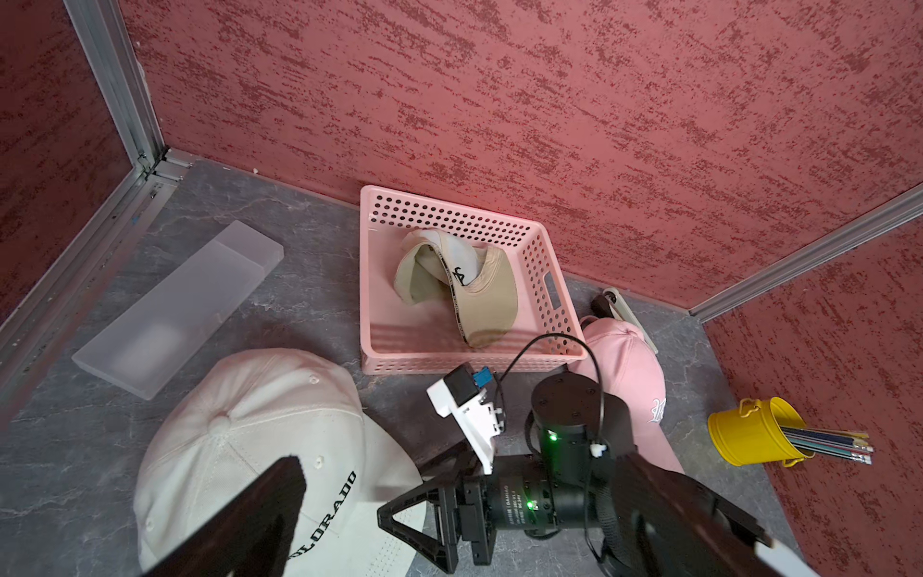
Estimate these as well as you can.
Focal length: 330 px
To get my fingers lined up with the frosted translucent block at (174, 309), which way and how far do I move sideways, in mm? Left: 308 millimeters
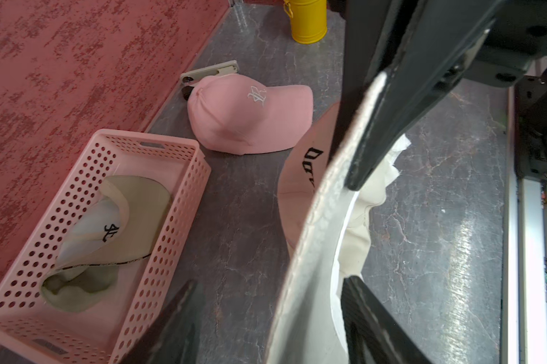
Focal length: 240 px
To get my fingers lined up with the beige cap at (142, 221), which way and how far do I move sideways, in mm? Left: 239 millimeters
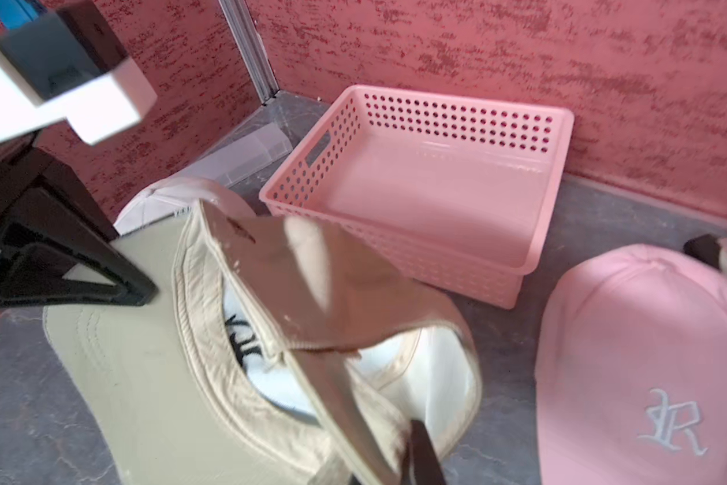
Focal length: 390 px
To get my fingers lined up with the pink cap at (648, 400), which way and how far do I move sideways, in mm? Right: 185 millimeters
